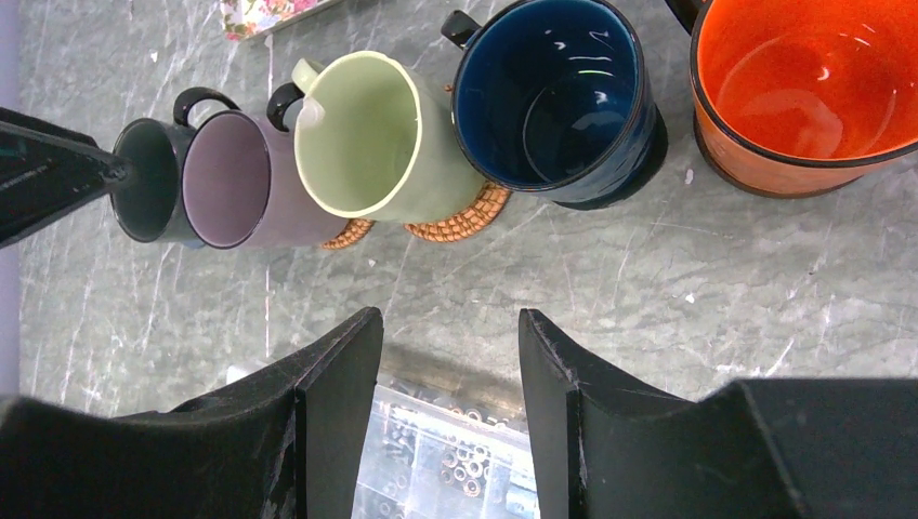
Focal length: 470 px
> On the screen, to get to the woven tan round coaster at (x=470, y=221), which vertical direction does the navy blue mug at (x=559, y=127) need to take?
Down
> Tell me: right or left, which direction moves the gripper away from the glossy mauve-grey ceramic mug at (x=240, y=213)?
Right
> In camera terms, the target is the glossy mauve-grey ceramic mug at (x=240, y=213): what left/right, up/down and forward/back move should the woven tan round coaster at (x=470, y=221) make to get there?
Left: 16.5 centimeters / up: 0.7 centimeters / forward: 2.1 centimeters
> Does 8 centimeters of forward motion overshoot the navy blue mug at (x=559, y=127), in terms of where the gripper's fingertips end up?
No
> If the robot picked up the glossy mauve-grey ceramic mug at (x=240, y=213), would it need to carry it left or right to reach the navy blue mug at (x=559, y=127)?
Right
